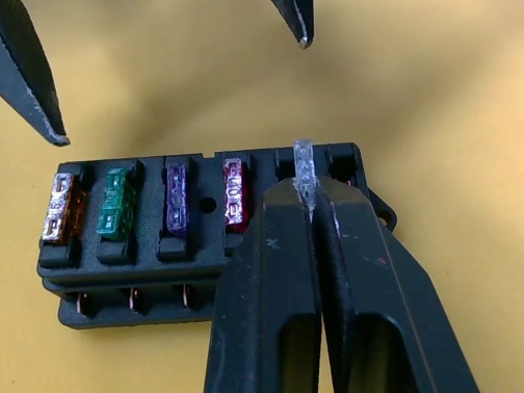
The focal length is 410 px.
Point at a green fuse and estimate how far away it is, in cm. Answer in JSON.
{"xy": [115, 218], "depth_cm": 11.1}
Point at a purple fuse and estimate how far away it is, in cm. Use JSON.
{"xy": [176, 182], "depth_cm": 11.7}
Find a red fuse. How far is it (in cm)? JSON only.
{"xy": [238, 214], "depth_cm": 11.2}
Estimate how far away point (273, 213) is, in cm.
7.3
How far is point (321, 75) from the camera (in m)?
0.170
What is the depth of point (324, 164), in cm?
12.5
